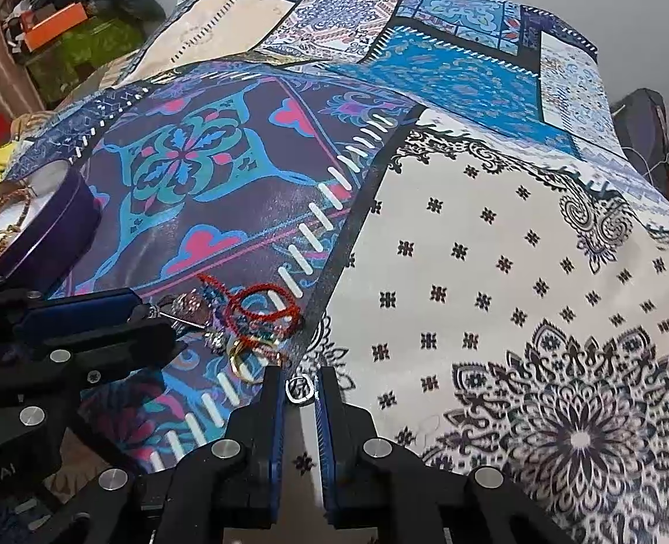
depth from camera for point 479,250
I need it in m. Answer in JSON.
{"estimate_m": 0.142}

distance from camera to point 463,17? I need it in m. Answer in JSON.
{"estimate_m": 0.439}

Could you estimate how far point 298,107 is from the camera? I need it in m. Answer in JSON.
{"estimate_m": 0.191}

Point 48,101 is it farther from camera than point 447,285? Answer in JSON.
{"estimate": true}

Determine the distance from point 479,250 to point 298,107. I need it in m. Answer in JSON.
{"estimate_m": 0.126}

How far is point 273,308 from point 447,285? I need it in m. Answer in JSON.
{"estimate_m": 0.069}

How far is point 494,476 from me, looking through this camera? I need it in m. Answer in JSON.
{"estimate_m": 0.066}

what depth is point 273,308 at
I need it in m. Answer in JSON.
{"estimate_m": 0.141}

